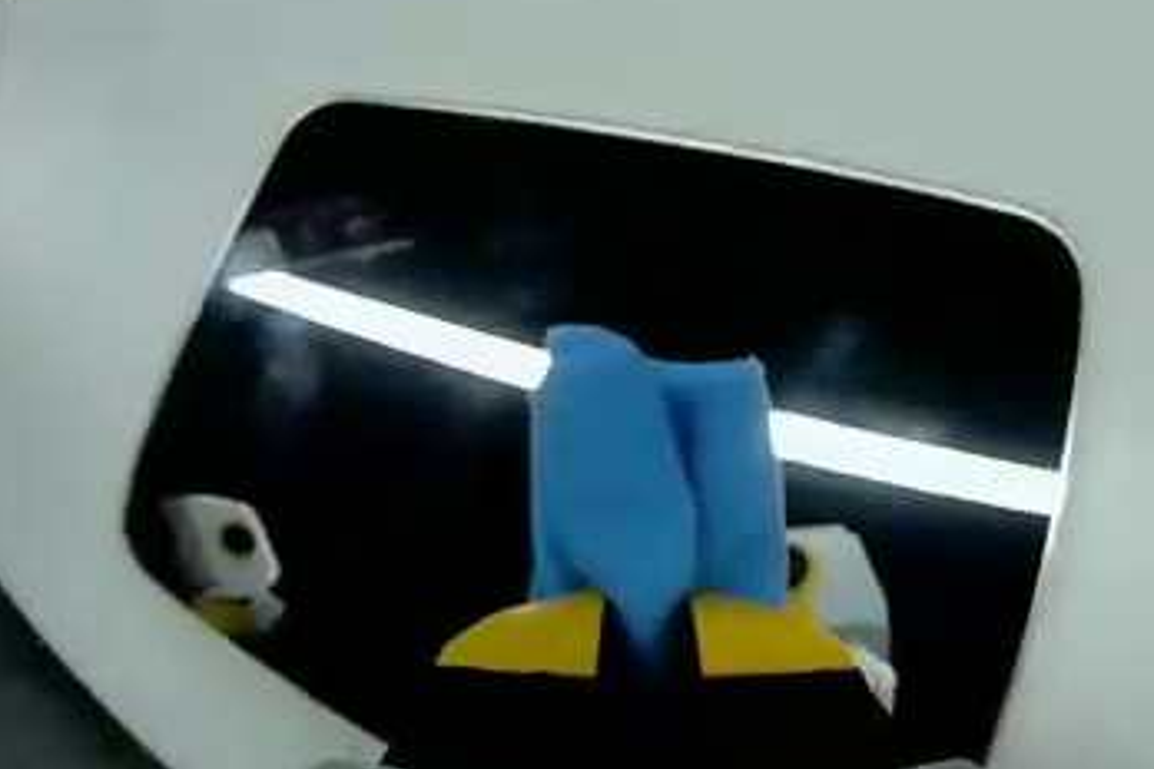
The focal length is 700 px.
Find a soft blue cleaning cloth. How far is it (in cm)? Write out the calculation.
Position in the image: (651, 452)
Endpoints: (535, 492), (780, 492)
Apparent size = 780 - 535 = 245 px
Physical size ~ 4.1 cm
Distance = focal length * physical size / apparent size = 700 * 4.1 / 245 = 11.7 cm
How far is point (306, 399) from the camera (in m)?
0.165
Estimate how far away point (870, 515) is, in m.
0.125
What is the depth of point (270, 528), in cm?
15.3
